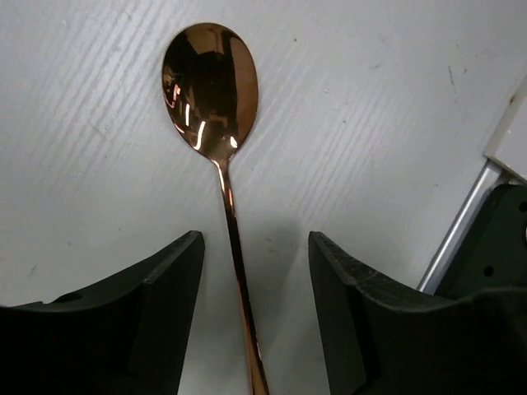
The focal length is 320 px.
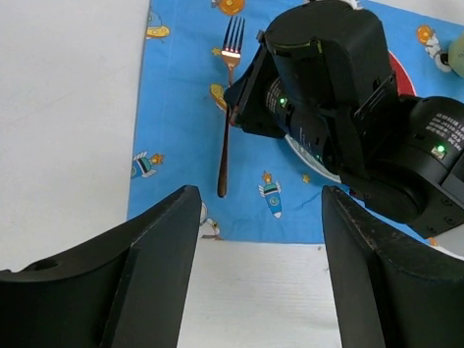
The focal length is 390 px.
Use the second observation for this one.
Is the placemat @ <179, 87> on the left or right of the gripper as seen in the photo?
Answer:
Left
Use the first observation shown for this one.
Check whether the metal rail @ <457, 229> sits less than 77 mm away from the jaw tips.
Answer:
No
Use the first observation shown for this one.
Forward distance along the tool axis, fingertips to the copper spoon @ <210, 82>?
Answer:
42 mm
